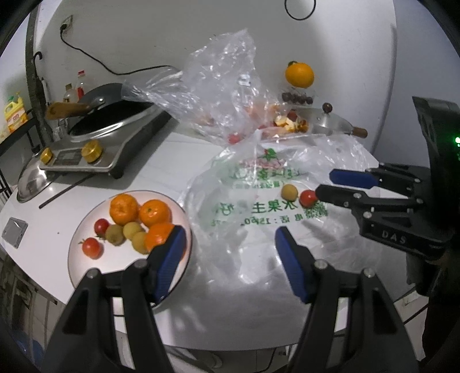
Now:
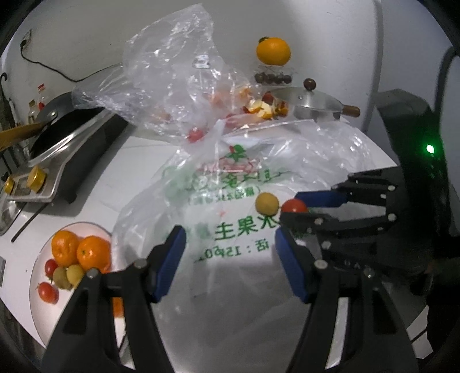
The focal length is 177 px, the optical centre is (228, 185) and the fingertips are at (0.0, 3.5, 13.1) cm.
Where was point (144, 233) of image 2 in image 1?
[199, 203]
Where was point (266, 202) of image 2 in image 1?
[289, 189]
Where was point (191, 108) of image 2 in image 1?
[233, 117]
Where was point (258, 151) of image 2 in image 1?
[285, 154]
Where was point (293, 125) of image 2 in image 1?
[310, 138]
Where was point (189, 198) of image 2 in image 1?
[232, 183]
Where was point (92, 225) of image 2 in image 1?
[154, 193]
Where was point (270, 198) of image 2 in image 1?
[292, 188]
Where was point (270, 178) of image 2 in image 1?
[291, 176]
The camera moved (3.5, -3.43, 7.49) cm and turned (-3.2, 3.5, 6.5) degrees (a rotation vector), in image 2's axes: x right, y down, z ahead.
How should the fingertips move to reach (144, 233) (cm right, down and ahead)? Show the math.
Same point in image 1: (199, 203)
Lens distortion: too large to triangulate
Depth ≈ 14.4 cm
Right of the camera ≈ -7.8 cm
Down from the camera ≈ 4.5 cm
From the fingertips = (right, down, depth) − fingertips = (-7.8, 4.5, 14.4) − (0.0, 3.5, 13.1) = (-7.8, 1.0, 1.3) cm
Would the fingertips close on that exact spot? no
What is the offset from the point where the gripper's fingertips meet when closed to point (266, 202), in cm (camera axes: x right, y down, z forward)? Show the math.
Same point in image 1: (289, 189)
Lens distortion: small
Corrected for the turn = (289, 189) rotated by (3.2, -3.5, -6.5) degrees = (277, 173)
Parallax in y = 173 − 202 = -29 px
Pixels from centre = 173 − 185 = -12 px
Depth = (focal length × move down − pixels from centre × move ahead) ÷ parallax = (177 × (-3.43) − (-12) × 7.49) ÷ (-29) = (-607.11 − (-89.88)) ÷ (-29) = -517.23 ÷ (-29) = 17.8 cm
Right of the camera = (x − centre x) × depth ÷ focal length = (266 − 228) × 17.8 ÷ 177 = 3.8 cm
Down from the camera = (y − centre y) × depth ÷ focal length = (202 − 185) × 17.8 ÷ 177 = 1.7 cm
From the fingertips = (right, down, depth) − fingertips = (3.8, 1.7, 17.8) − (0.0, 3.5, 13.1) = (3.8, -1.8, 4.7) cm
Would the fingertips close on that exact spot? no
